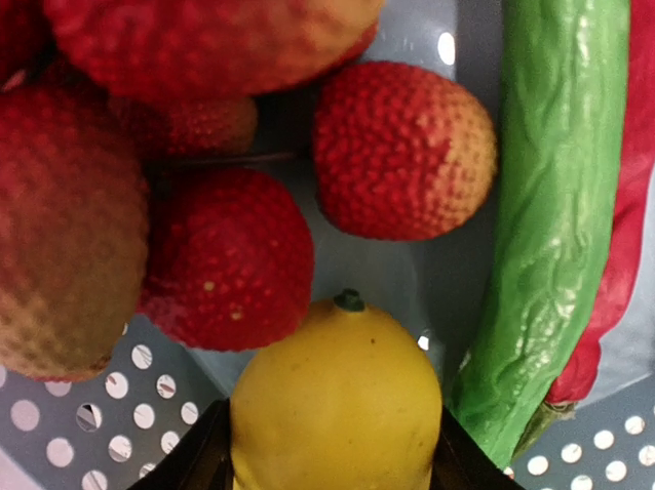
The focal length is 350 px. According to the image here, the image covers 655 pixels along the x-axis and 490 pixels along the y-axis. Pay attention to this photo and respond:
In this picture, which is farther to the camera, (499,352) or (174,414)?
(174,414)

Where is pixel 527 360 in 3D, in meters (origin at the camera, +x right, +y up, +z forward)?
(0.043, -0.025, 0.064)

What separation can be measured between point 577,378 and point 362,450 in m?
0.062

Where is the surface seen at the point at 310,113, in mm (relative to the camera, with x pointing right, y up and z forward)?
(-4, 35, 88)

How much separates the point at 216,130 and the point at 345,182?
2.9 cm

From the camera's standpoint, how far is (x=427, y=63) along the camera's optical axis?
76 mm

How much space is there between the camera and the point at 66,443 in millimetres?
71

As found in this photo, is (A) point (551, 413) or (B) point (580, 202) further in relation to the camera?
(A) point (551, 413)

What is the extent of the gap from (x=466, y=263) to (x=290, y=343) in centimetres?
5.7

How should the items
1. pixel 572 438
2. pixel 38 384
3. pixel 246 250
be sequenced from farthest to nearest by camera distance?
pixel 572 438, pixel 38 384, pixel 246 250

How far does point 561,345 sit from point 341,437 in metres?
0.050

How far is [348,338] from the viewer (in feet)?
0.244

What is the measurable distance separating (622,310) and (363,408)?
69 millimetres

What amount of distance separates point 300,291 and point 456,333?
7.2 centimetres

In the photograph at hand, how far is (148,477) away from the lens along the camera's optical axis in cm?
5.4

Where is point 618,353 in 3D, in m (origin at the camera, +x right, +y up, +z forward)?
(0.115, -0.043, 0.100)

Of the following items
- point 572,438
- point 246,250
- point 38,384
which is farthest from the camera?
point 572,438

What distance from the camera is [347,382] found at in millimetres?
68

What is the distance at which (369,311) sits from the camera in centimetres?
8.3

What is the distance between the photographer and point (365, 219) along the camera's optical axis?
6.2 centimetres

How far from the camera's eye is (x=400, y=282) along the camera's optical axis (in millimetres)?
105

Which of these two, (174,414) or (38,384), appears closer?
(38,384)

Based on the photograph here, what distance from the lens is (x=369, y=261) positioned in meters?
0.104
